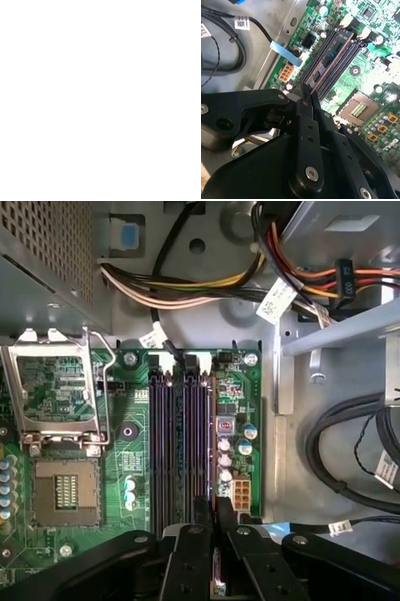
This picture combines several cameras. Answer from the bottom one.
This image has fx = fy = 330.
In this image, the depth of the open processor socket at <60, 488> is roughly 194 mm.
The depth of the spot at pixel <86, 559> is 90 mm.
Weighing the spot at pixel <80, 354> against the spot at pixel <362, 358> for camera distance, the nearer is the spot at pixel <80, 354>.
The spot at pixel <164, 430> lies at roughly 193 mm from the camera.
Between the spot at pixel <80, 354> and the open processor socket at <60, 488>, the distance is 84 mm.
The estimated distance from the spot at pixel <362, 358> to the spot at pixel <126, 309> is 154 mm.
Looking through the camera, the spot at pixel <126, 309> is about 202 mm away.
